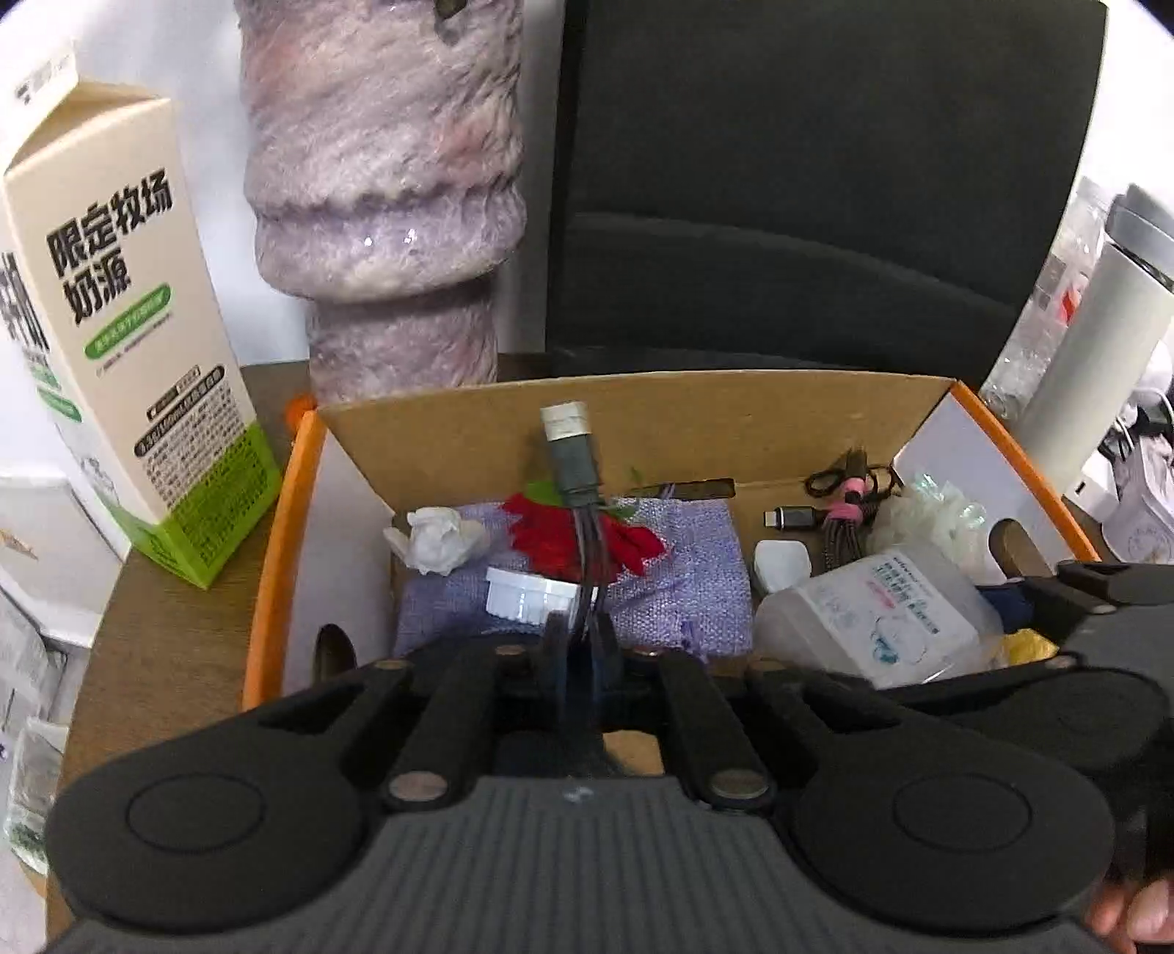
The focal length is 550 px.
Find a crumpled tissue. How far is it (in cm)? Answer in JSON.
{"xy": [437, 540], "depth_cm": 19.2}
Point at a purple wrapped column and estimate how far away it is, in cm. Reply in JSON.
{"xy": [389, 221], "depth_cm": 17.8}
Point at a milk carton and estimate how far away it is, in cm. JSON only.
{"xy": [133, 353], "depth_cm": 13.6}
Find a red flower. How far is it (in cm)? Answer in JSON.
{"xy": [547, 533], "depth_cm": 19.9}
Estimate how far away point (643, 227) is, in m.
0.20
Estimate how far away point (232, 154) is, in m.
0.23
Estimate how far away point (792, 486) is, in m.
0.27
